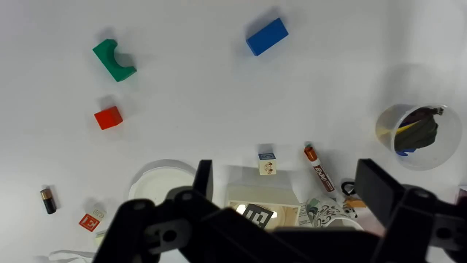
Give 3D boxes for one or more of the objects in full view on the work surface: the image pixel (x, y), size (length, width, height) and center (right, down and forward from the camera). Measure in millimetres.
1. green arch block: [104, 51]; [63, 31, 34]; [-192, -116, 440] mm
2. red cube: [110, 117]; [30, 30, 29]; [-215, -25, 468] mm
3. clear plastic container: [448, 137]; [116, 113, 65]; [324, 1, 474] mm
4. orange expo marker: [309, 151]; [102, 18, 20]; [163, 70, 513] mm
5. black battery: [49, 203]; [48, 17, 15]; [-354, 133, 518] mm

